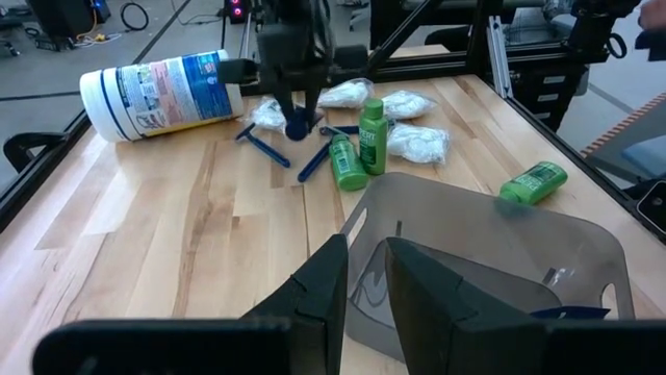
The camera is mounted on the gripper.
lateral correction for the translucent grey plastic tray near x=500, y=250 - Right.
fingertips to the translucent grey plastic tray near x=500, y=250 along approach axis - 178 millimeters.
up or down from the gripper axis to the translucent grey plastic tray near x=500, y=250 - Down.
